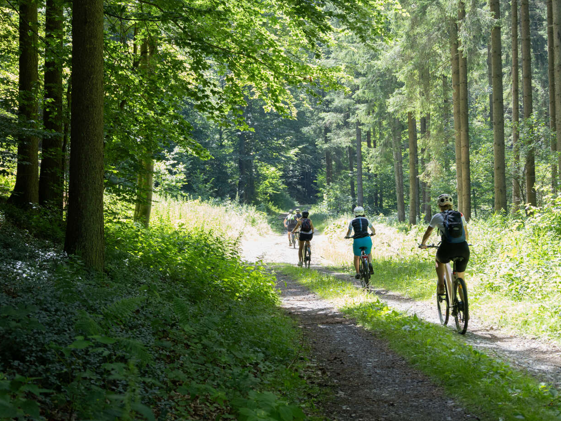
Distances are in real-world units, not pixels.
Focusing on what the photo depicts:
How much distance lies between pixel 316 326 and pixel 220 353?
147 inches

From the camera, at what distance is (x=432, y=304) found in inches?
404

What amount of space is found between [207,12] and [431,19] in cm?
1372

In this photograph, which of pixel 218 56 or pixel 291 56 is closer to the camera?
pixel 218 56

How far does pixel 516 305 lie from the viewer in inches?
333

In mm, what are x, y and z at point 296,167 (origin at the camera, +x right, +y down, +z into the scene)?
(2273, -6113, 67190)

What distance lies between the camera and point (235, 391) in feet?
14.5

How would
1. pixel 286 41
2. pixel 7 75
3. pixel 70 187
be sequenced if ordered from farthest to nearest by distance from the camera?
1. pixel 7 75
2. pixel 286 41
3. pixel 70 187

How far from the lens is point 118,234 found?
9.94 m

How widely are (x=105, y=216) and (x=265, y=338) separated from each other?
488cm

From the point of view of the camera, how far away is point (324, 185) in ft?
204

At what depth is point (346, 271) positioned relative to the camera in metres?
16.4

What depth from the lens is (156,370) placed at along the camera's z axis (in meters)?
4.29

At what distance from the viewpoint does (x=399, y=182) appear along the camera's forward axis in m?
35.1

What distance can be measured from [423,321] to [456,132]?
13194 mm

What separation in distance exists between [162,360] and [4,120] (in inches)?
172

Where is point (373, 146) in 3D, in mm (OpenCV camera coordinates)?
(10558, -7259, 53473)

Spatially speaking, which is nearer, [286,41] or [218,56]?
[218,56]

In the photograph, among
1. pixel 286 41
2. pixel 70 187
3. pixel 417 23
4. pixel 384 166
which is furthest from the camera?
pixel 384 166

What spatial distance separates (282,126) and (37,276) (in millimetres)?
51200

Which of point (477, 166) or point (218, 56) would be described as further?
point (477, 166)

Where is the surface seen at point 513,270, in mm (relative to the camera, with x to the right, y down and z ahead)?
(4830, 1244, 9743)

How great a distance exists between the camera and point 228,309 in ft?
25.5
